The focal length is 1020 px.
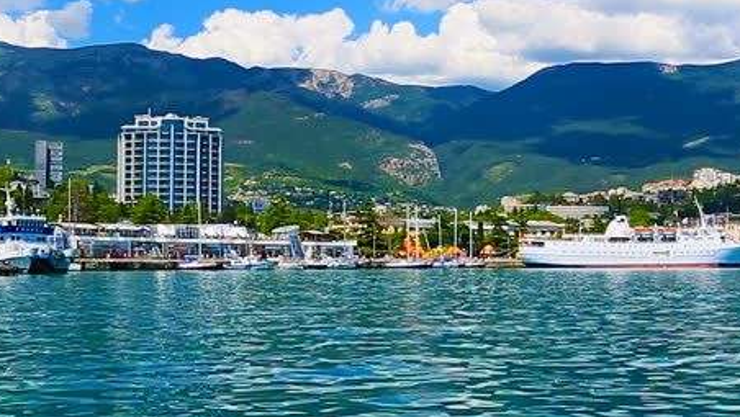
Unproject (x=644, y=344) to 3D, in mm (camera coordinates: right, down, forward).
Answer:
(6834, 3389, 25030)

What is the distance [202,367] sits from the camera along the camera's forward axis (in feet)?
67.4

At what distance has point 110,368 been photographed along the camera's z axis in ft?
66.6

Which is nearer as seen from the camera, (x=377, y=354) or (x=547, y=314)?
(x=377, y=354)

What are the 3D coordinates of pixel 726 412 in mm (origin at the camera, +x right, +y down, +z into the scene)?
(4990, 2869, 14011)

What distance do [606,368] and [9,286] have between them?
188ft

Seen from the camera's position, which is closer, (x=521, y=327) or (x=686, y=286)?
(x=521, y=327)

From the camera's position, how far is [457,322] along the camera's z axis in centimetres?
3321

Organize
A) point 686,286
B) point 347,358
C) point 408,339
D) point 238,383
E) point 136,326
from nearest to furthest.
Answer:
1. point 238,383
2. point 347,358
3. point 408,339
4. point 136,326
5. point 686,286

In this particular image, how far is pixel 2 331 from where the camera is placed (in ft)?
99.8

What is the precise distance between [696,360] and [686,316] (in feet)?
52.4

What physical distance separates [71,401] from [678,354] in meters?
13.3

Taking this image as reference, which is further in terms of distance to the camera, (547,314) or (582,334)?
(547,314)

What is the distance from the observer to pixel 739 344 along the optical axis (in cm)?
2501

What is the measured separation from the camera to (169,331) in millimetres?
30988

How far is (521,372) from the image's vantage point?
1911cm

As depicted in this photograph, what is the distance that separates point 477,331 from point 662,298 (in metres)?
25.9

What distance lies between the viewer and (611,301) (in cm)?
4897

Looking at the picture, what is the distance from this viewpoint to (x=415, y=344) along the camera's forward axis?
2545 centimetres

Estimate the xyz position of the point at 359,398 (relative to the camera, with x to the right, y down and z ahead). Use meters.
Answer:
(-0.16, 2.97, 15.83)

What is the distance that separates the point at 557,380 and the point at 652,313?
73.2ft

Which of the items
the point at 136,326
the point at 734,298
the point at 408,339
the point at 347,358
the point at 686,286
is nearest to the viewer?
the point at 347,358

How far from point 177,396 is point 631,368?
881cm
